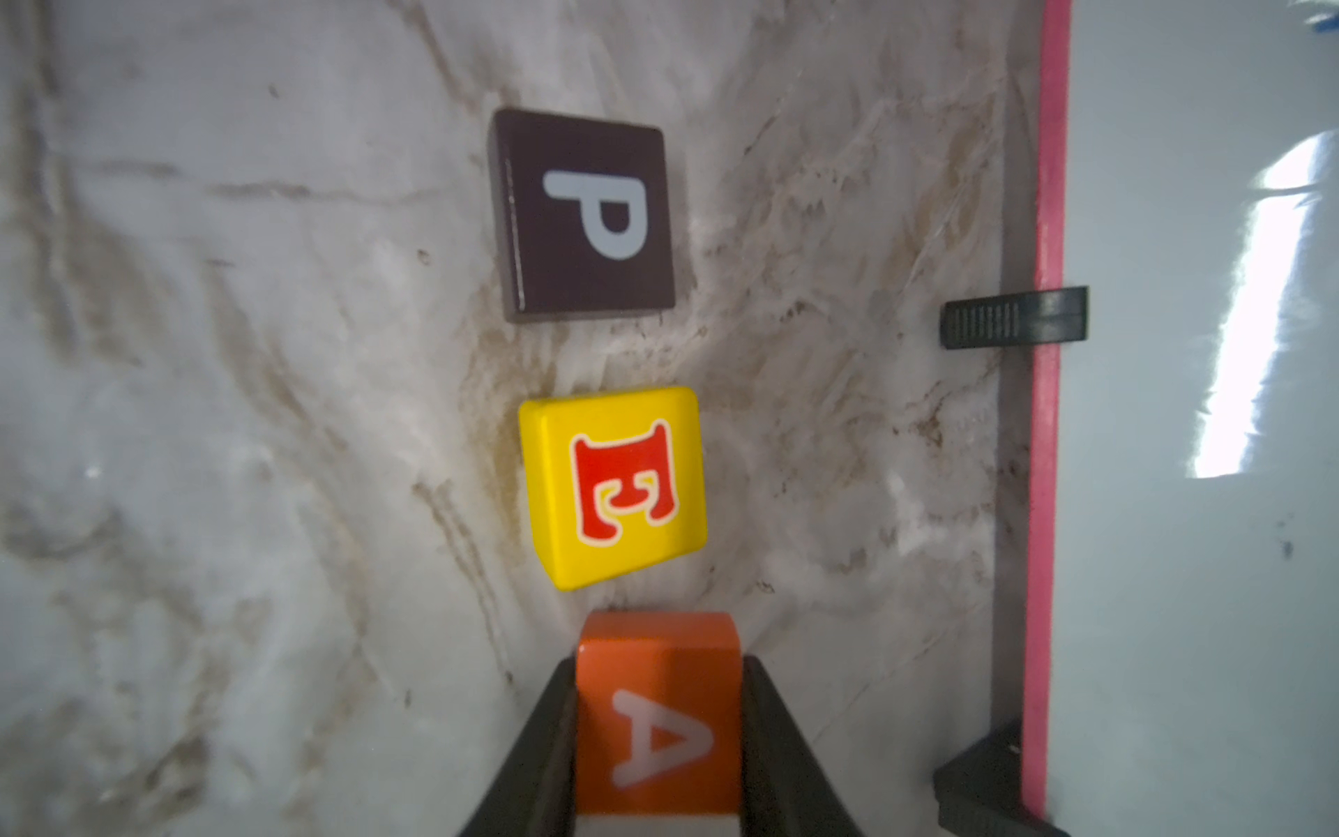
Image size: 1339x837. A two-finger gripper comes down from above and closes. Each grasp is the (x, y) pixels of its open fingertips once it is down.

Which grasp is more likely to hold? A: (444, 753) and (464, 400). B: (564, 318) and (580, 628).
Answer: B

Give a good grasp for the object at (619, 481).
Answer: [[460, 495], [714, 453]]

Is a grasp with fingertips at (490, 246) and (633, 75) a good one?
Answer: No

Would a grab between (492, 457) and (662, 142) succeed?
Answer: No

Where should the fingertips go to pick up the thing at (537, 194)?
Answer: [[425, 233], [695, 236]]

